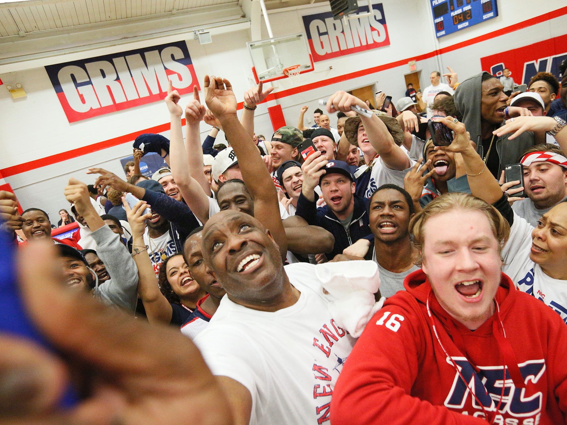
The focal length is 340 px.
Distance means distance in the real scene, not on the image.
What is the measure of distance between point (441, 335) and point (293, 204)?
2.07 m

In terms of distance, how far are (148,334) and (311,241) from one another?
6.33 ft

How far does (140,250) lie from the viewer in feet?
7.37

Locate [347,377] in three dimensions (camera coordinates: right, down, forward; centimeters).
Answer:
(21, 54, 110)

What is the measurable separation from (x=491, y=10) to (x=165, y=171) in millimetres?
11910

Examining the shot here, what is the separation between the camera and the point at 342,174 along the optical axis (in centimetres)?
265

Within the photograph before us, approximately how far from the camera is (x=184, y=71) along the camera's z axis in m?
9.67

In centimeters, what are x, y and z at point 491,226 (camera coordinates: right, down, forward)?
(82, 6, 131)

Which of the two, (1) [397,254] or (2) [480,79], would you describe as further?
(2) [480,79]

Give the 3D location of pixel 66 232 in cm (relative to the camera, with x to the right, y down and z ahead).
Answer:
(-270, 26, 431)

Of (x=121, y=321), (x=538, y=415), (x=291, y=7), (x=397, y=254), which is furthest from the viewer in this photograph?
(x=291, y=7)

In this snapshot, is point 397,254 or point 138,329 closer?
point 138,329

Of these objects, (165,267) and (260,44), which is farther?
(260,44)

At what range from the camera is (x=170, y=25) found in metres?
9.34

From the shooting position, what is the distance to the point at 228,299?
1508 mm

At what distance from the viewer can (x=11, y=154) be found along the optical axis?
828cm

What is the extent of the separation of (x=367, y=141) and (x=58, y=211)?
8362 millimetres

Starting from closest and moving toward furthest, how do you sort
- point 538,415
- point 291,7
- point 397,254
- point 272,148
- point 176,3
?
point 538,415 < point 397,254 < point 272,148 < point 176,3 < point 291,7

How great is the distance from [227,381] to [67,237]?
396 centimetres

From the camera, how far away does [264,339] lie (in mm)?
1281

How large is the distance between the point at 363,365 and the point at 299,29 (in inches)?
471

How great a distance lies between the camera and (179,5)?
29.7 feet

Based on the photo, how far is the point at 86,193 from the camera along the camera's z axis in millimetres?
2020
